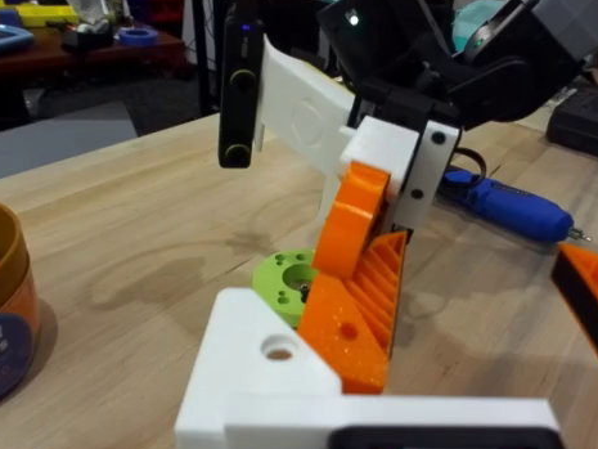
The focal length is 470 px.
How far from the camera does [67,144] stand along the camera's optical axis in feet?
4.20

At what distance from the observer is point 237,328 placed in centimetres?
11.2

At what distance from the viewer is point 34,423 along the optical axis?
30.8 centimetres

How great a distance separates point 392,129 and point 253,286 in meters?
0.19

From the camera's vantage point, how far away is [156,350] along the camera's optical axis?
36.0cm

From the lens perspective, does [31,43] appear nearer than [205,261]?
No

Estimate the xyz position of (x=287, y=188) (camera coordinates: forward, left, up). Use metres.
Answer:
(0.567, 0.013, 0.043)

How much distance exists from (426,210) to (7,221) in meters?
0.28

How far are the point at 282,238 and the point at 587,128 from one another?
20.63 inches

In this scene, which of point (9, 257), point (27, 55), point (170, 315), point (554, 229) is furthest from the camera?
point (27, 55)

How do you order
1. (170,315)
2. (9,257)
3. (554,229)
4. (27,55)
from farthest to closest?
1. (27,55)
2. (554,229)
3. (170,315)
4. (9,257)

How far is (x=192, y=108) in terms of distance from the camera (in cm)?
259.3

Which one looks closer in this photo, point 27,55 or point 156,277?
point 156,277

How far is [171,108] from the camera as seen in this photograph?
8.465 ft

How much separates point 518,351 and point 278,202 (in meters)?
0.30

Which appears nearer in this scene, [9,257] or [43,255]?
[9,257]

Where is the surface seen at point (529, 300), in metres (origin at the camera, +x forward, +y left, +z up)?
(0.418, -0.214, -0.071)

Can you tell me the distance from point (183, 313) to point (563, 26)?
346 millimetres

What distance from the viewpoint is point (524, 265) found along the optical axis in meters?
0.46

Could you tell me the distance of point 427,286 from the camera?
0.43 m

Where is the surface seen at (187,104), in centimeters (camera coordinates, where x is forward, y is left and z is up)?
(264.1, 60.8, 65.6)

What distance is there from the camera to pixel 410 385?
33.9 centimetres

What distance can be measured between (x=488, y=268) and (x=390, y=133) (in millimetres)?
274
